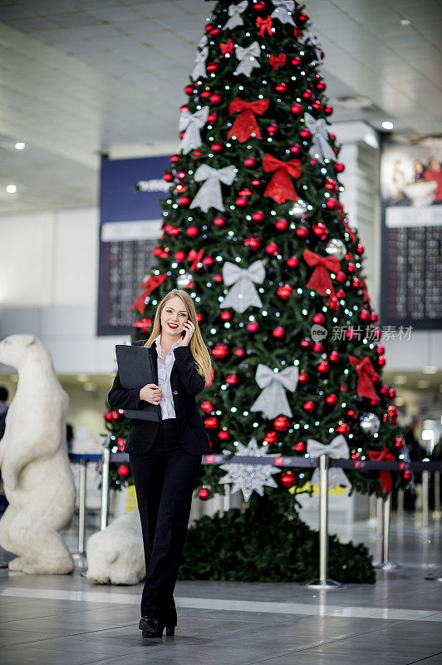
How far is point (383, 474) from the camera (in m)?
7.820
